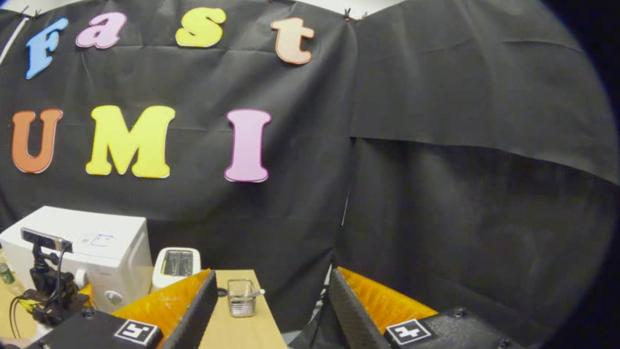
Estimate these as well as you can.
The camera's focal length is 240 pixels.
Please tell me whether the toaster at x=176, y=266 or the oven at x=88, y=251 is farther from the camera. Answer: toaster
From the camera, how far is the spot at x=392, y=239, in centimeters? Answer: 78.6
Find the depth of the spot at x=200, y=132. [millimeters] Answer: 791
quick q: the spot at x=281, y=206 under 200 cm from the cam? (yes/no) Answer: yes
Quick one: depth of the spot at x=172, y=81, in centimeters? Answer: 72.1
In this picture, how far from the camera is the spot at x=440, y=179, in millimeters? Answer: 645
